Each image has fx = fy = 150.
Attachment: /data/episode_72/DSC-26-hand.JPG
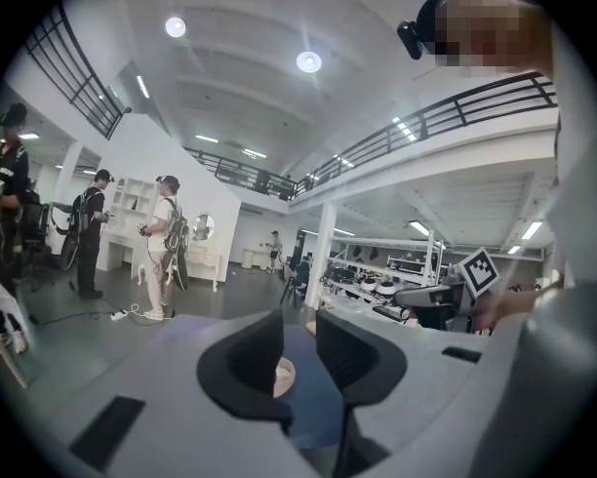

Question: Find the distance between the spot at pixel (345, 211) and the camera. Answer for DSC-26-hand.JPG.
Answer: 4.09 m.

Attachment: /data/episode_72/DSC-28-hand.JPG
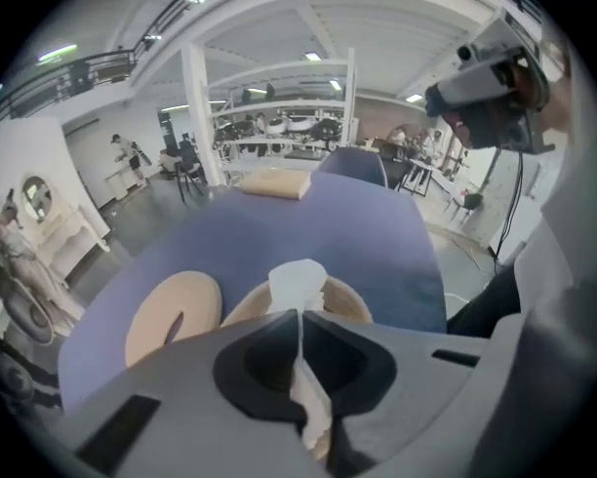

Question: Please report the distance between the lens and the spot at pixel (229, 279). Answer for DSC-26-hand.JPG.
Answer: 3.74 m.

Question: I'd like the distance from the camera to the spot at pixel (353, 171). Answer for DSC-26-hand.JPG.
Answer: 2.53 m.

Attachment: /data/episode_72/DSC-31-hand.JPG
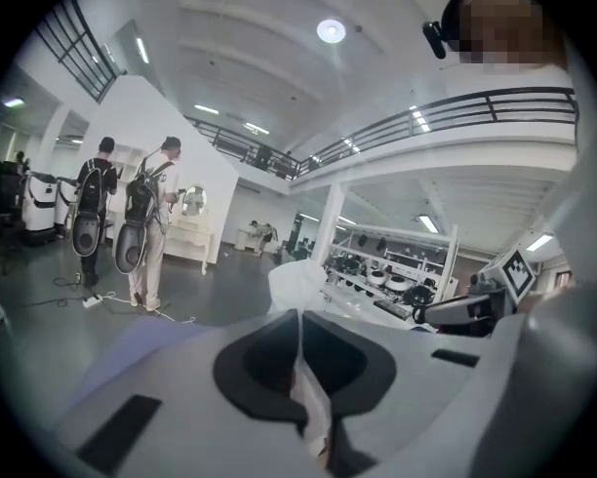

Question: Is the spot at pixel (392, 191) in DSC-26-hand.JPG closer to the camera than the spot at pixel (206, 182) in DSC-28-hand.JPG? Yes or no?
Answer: Yes.

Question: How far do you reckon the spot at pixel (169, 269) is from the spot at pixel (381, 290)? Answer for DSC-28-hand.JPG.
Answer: 0.45 m.

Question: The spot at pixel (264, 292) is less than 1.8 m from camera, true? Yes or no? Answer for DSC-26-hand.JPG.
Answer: No.

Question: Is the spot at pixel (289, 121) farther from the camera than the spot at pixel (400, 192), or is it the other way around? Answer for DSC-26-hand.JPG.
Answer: The spot at pixel (289, 121).

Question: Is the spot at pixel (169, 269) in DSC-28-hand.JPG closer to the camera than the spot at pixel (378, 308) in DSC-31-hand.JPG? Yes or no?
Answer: Yes.

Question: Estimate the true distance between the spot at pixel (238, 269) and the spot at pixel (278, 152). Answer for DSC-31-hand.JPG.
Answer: 4.03 m.

